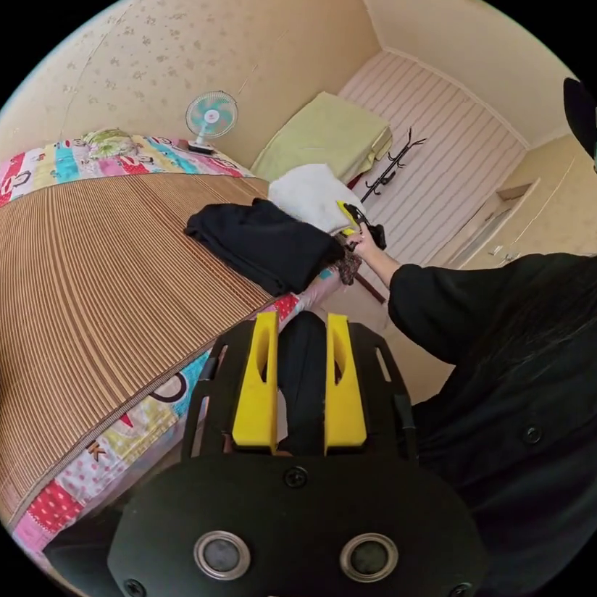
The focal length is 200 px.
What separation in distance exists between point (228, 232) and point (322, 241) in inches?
9.33

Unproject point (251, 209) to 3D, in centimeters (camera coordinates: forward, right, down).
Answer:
(54.3, -13.1, -25.0)

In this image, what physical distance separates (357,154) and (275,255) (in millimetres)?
1878

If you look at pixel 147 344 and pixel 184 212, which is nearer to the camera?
pixel 147 344

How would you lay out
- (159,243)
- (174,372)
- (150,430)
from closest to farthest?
(150,430), (174,372), (159,243)

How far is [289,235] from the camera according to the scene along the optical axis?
49.5 cm

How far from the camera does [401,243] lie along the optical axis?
225.4cm

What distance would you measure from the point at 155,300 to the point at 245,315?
0.611 ft

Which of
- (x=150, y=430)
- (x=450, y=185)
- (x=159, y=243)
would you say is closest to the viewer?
(x=150, y=430)

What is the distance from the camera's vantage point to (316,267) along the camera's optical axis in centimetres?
52.2

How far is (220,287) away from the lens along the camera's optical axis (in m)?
0.44

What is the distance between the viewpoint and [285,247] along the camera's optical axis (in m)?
0.49

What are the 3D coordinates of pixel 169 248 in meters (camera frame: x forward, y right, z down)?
(0.441, -0.313, -0.127)

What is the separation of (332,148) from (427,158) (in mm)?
1153

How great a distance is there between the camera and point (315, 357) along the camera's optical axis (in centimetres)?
45.9

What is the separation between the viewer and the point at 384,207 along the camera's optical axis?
2176 millimetres

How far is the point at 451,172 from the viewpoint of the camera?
172.9 cm

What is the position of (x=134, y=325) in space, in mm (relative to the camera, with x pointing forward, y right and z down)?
(280, -277, 38)

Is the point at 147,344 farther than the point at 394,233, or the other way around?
the point at 394,233

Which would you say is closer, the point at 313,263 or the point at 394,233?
the point at 313,263

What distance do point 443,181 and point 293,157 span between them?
1709mm

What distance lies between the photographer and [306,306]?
58.9cm

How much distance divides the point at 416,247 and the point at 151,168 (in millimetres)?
2551
